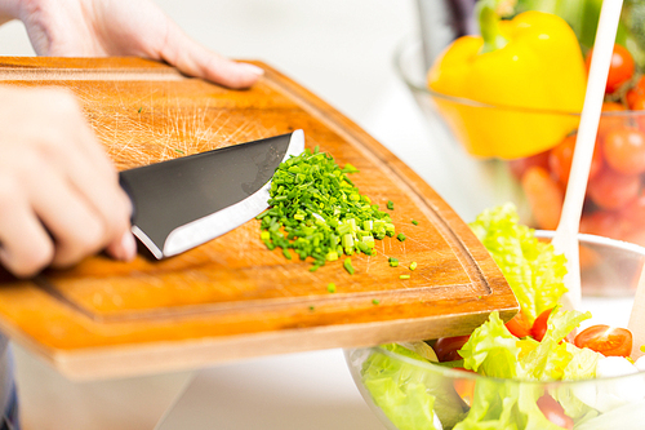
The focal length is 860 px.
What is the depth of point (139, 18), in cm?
64.5
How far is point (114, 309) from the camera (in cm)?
41.0
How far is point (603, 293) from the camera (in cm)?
56.9
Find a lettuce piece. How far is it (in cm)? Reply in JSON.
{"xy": [523, 258], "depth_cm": 55.4}
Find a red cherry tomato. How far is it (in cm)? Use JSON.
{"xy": [605, 340], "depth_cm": 49.1}
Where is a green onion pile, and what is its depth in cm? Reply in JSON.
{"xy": [320, 212], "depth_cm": 50.6}
